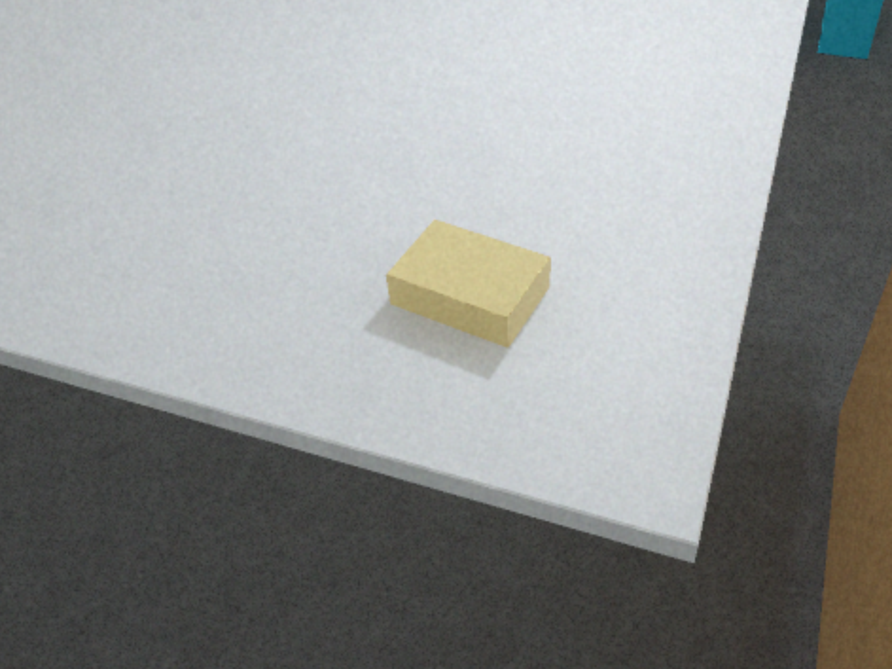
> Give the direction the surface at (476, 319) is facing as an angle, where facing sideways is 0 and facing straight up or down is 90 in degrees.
1 deg
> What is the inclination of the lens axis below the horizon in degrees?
47 deg
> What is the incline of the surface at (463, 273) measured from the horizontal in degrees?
0 deg
